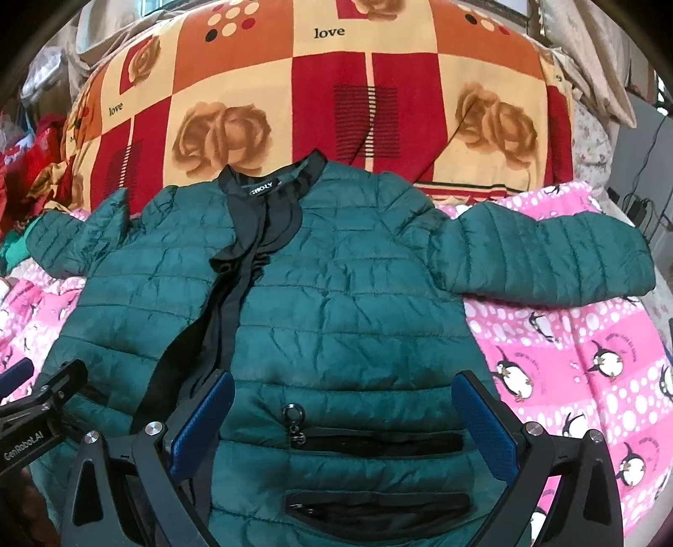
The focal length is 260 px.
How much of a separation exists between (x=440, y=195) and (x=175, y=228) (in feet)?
1.342

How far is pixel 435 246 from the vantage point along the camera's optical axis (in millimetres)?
255

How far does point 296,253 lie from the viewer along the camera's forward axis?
0.270 metres

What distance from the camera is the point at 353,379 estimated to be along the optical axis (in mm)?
169

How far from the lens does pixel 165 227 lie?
0.304 meters

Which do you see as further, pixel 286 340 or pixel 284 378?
pixel 286 340

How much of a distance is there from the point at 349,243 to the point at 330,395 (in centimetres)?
17.8

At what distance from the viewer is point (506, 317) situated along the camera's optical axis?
0.867 ft

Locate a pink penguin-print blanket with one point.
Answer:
[589,357]

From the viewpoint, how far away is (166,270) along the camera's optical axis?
23.7cm

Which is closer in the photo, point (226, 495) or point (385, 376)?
point (226, 495)

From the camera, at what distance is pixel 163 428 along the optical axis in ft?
0.204

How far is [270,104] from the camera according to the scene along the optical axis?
0.338m

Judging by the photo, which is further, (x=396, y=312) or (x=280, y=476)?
(x=396, y=312)

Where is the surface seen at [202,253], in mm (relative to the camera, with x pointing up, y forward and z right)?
(50, 262, -153)

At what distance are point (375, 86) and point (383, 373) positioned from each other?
436 mm

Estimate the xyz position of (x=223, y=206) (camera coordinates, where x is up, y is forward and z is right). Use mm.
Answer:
(135, 341, -170)

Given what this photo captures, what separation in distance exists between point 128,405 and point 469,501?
245 millimetres
